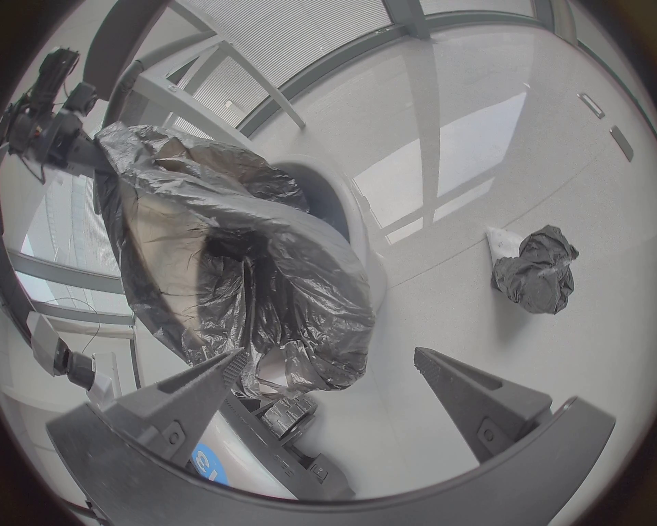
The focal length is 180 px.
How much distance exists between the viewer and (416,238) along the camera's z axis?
31.2 centimetres

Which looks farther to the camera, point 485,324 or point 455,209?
point 455,209

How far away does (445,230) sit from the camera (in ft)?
0.943

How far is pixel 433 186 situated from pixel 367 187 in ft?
0.469

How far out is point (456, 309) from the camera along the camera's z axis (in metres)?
0.257

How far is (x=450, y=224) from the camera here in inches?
11.22

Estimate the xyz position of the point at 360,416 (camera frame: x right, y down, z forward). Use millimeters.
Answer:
(68, 317, 292)

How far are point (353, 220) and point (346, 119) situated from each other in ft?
1.762

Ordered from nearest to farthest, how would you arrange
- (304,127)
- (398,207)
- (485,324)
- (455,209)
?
(485,324) < (455,209) < (398,207) < (304,127)

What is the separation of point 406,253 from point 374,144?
0.292 metres

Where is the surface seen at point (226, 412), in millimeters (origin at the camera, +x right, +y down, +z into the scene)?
(-159, 233, 201)

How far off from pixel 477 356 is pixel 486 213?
0.253 m

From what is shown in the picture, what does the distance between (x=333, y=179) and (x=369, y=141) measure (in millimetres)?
393

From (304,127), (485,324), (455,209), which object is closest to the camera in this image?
(485,324)

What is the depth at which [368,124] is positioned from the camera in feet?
1.349

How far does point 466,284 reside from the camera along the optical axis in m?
0.256

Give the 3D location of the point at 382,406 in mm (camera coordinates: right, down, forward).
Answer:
(107, 279, 279)

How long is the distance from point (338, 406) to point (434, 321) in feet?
0.881

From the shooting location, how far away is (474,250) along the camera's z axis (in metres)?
0.257

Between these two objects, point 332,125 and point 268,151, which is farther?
point 268,151

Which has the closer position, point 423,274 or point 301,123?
point 423,274

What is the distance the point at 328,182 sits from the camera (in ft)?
0.398

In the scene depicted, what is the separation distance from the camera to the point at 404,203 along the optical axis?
33.4 centimetres
